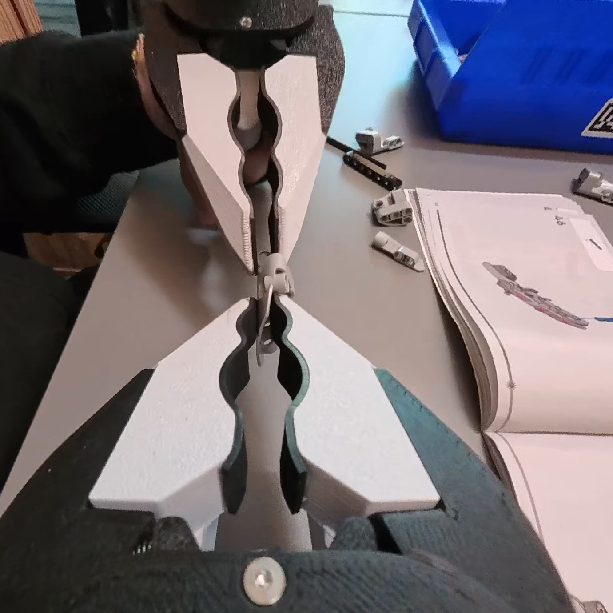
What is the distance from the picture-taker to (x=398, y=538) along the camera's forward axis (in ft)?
0.190

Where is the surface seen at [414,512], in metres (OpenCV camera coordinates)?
(0.018, 0.036, 0.063)

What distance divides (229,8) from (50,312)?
0.192 m

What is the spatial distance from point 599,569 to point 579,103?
33.2 cm

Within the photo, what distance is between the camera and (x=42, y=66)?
0.777 feet

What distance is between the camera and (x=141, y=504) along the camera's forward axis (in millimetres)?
57

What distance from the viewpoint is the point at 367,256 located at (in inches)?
9.88

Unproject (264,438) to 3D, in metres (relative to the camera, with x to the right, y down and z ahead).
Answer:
(-0.021, 0.064, 0.166)

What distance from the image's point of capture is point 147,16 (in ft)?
0.539

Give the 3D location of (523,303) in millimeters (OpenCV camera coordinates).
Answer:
(123, 0, 226)

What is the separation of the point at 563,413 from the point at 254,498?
0.148m

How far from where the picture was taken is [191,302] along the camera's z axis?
208 millimetres

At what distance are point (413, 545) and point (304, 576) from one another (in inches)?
0.78

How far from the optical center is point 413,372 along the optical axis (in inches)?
7.87

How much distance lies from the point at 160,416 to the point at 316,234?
20.1 cm

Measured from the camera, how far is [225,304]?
21.0 centimetres

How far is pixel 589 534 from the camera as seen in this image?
0.158m
